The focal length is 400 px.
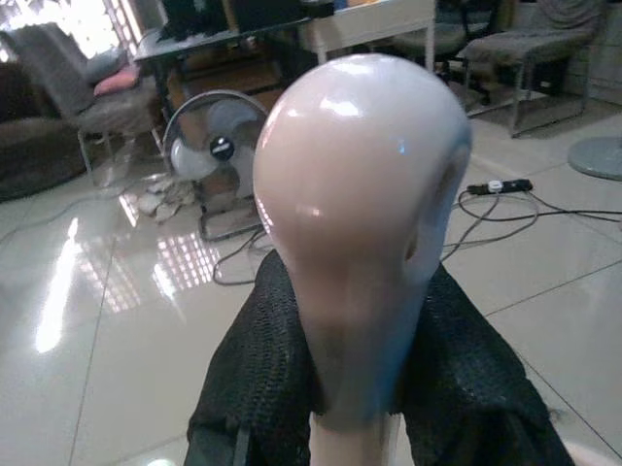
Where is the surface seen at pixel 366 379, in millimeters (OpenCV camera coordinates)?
(8, 24, 65)

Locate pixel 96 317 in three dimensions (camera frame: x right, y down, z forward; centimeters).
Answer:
(-66.8, 25.3, 119.1)

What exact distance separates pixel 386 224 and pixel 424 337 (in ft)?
0.069

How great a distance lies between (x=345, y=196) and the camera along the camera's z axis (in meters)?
0.066

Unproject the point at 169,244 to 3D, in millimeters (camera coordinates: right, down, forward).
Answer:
(-542, 35, 1452)

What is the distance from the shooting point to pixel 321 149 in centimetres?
6.6

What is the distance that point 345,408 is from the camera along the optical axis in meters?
0.070

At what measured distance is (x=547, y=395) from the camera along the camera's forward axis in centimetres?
80.4

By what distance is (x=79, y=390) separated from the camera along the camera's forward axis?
0.980 m

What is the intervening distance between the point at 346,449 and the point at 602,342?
3.326 feet

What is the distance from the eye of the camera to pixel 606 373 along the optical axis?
813mm

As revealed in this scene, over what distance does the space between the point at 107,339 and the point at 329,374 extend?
1233 mm

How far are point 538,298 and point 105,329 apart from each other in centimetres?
118.3

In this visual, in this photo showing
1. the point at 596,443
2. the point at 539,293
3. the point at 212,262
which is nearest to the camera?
the point at 596,443

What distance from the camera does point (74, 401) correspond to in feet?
3.147

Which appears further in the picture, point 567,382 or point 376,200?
point 567,382

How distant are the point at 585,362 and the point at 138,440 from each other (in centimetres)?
97.3

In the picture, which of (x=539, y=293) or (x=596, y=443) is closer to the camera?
(x=596, y=443)

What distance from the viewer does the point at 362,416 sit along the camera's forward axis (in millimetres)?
72

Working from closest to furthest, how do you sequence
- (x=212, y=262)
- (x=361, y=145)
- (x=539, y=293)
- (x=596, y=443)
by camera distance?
(x=361, y=145) < (x=596, y=443) < (x=539, y=293) < (x=212, y=262)

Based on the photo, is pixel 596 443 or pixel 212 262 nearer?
pixel 596 443

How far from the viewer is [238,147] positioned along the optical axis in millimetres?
1346
